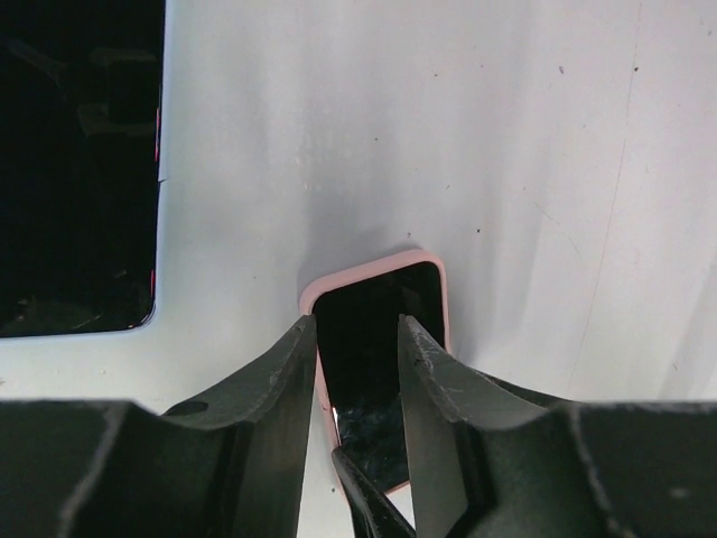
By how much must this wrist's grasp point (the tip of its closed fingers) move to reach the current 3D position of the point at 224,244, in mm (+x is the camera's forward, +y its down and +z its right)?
(35, -29, -56)

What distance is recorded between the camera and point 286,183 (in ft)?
0.614

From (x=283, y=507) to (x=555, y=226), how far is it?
0.765 feet

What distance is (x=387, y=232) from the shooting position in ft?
0.713

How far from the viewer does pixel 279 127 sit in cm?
17.8

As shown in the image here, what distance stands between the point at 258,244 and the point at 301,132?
0.051 metres

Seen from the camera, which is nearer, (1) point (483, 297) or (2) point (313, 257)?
(2) point (313, 257)

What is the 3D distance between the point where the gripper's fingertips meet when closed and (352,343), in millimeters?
72

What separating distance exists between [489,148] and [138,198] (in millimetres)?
166

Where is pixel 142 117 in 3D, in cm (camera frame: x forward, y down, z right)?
(14.7, -5.3, -7.4)

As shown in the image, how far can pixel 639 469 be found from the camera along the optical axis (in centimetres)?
3.1

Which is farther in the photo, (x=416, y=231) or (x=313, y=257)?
(x=416, y=231)

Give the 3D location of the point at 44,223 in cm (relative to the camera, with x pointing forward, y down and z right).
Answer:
(14.5, -1.6, -10.6)

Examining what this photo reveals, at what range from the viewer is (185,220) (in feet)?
0.572

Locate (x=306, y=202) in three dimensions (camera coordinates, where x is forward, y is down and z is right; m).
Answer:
(0.194, -0.031, -0.025)

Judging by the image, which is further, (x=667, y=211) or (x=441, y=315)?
(x=667, y=211)

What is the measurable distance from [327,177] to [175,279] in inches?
3.07

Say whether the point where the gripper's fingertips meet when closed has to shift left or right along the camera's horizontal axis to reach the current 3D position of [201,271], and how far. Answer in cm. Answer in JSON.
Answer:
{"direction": "left", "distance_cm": 6.6}

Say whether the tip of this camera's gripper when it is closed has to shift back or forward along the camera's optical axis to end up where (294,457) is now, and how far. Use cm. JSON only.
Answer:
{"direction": "back", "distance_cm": 4.3}

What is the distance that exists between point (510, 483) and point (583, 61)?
24.7 cm

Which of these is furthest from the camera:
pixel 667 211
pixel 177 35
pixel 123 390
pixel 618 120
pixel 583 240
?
pixel 667 211

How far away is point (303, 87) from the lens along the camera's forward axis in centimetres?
17.7

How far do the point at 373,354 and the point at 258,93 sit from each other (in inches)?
5.27

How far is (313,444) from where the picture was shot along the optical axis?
0.796 feet

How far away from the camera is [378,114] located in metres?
0.195

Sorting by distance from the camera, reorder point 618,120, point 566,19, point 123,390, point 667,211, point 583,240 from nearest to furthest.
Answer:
1. point 123,390
2. point 566,19
3. point 618,120
4. point 583,240
5. point 667,211

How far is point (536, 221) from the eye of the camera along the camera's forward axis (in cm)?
25.8
